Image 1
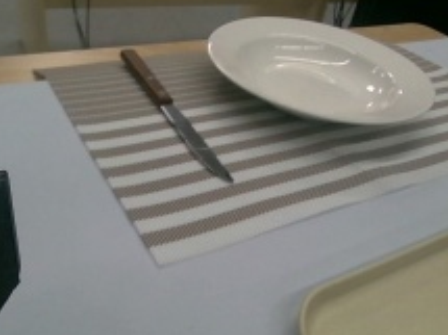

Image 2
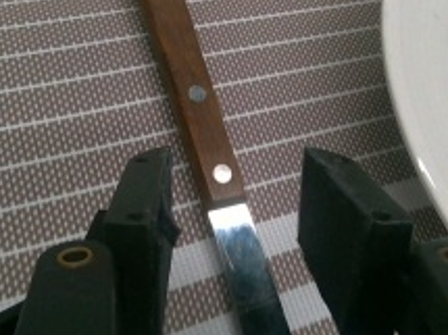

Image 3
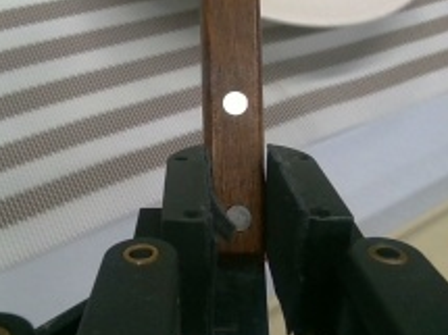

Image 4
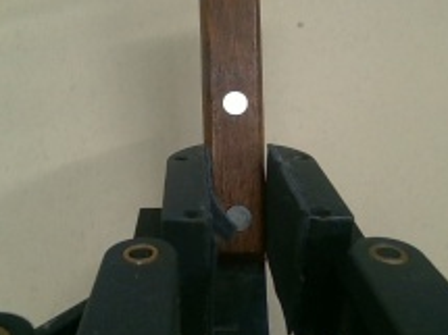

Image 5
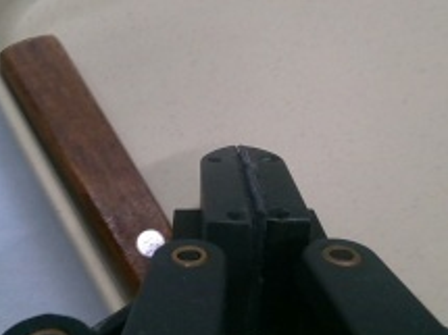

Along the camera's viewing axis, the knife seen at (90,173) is 10 centimetres out.
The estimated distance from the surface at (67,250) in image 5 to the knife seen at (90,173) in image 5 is 2 centimetres.
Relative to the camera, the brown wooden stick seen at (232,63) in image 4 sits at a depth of 10 centimetres.
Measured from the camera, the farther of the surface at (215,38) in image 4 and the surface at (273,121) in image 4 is the surface at (273,121) in image 4.
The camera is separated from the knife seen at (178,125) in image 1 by 36 centimetres.
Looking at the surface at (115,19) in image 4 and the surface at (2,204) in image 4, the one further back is the surface at (115,19) in image 4.
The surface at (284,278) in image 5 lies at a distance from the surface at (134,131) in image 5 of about 6 centimetres.
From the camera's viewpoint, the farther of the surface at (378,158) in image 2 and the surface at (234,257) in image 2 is the surface at (378,158) in image 2.
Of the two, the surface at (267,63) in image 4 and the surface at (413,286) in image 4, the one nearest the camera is the surface at (413,286) in image 4.
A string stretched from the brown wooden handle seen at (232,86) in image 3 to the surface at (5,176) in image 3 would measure 12 centimetres.
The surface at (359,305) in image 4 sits 7 centimetres from the camera.
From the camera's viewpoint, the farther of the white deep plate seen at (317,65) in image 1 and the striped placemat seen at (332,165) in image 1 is the white deep plate.
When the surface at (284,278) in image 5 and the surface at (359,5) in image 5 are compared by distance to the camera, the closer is the surface at (284,278) in image 5.
